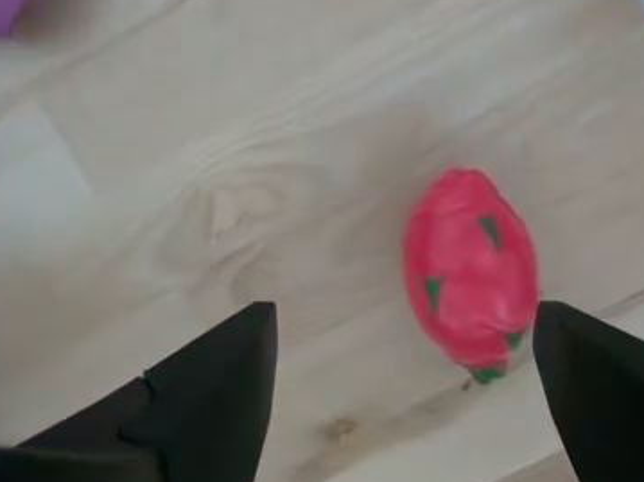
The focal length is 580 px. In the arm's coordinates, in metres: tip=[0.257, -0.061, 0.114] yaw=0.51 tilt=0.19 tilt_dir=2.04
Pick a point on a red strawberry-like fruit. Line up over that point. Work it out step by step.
Red strawberry-like fruit: pixel (470, 255)
Going straight down, the gripper lands at: (382, 229)
Offset right in the picture ≈ 0.028 m
Offset up in the picture ≈ -0.002 m
Picture right, in the arm's axes = (cos(yaw), sin(yaw)) = (cos(0.51), sin(0.51)) = (0.873, 0.488)
Picture up, in the arm's axes = (-sin(yaw), cos(yaw)) = (-0.488, 0.873)
Move = offset right × picture right + offset up × picture up = 0.028 × (0.873, 0.488) + (-0.002) × (-0.488, 0.873) = (0.025, 0.012) m
Target = tip + move = (0.257, -0.061) + (0.025, 0.012) = (0.282, -0.049) m
Distance to move = √(0.025² + 0.012²) = 0.028 m
Lined up already (within 0.02 m)? 0.028 ≥ 0.02, so no
